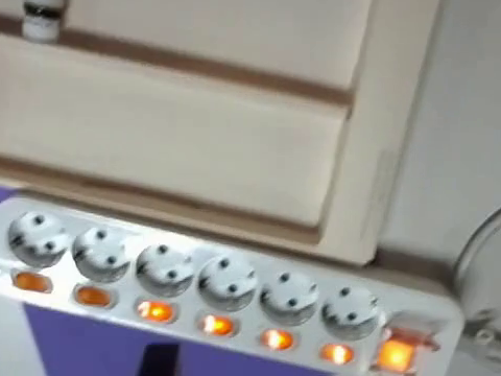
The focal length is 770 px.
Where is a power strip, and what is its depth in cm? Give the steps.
Location: (361, 324)
Edge pixels: (210, 344), (233, 244)
Span in the image = sqrt((233 - 210)**2 + (344 - 244)**2) = 103 px
True span ~ 7.1 cm
Depth = focal length * true span / span in the image = 770 * 7.1 / 103 = 53.1 cm
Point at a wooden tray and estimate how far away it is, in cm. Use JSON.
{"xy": [208, 112], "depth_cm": 49.8}
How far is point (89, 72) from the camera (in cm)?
49.3
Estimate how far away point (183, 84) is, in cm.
48.7
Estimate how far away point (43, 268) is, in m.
0.51
